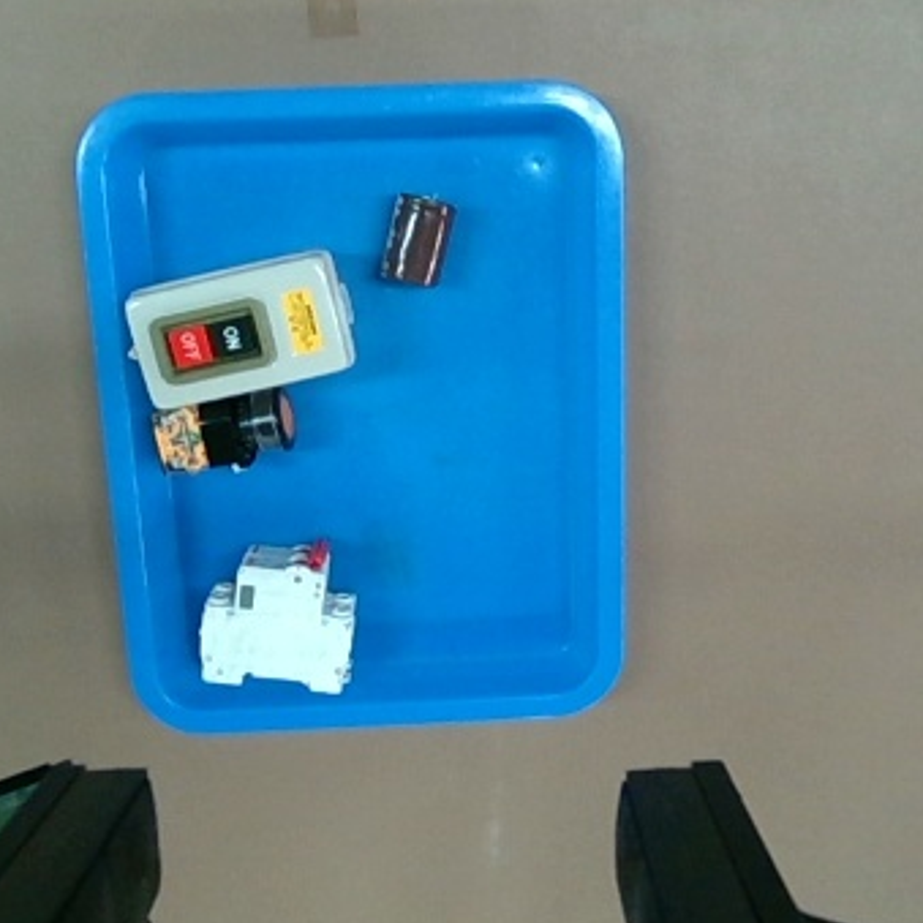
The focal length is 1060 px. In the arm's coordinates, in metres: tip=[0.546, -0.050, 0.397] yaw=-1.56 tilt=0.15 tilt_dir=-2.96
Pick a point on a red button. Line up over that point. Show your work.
Red button: at (189, 341)
Where the gripper would land: (413, 359)
Offset right in the picture ≈ -0.104 m
Offset up in the picture ≈ 0.021 m
Picture right, in the arm's axes = (cos(yaw), sin(yaw)) = (cos(-1.56), sin(-1.56)) = (0.011, -1.000)
Picture up, in the arm's axes = (-sin(yaw), cos(yaw)) = (1.000, 0.011)
Move = offset right × picture right + offset up × picture up = -0.104 × (0.011, -1.000) + 0.021 × (1.000, 0.011) = (0.020, 0.104) m
Target = tip + move = (0.546, -0.050) + (0.020, 0.104) = (0.566, 0.054) m
Distance to move = √(0.020² + 0.104²) = 0.106 m
Lined up before the move (within 0.02 m)? 0.106 ≥ 0.02, so no
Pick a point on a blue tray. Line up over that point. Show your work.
Blue tray: at (456, 464)
Where the gripper would land: (413, 359)
Offset right in the picture ≈ 0.021 m
Offset up in the picture ≈ -0.058 m
Picture right, in the arm's axes = (cos(yaw), sin(yaw)) = (cos(-1.56), sin(-1.56)) = (0.011, -1.000)
Picture up, in the arm's axes = (-sin(yaw), cos(yaw)) = (1.000, 0.011)
Move = offset right × picture right + offset up × picture up = 0.021 × (0.011, -1.000) + (-0.058) × (1.000, 0.011) = (-0.058, -0.022) m
Target = tip + move = (0.546, -0.050) + (-0.058, -0.022) = (0.488, -0.072) m
Distance to move = √((-0.058)² + (-0.022)²) = 0.062 m
Lined up before the move (within 0.02 m)? 0.062 ≥ 0.02, so no
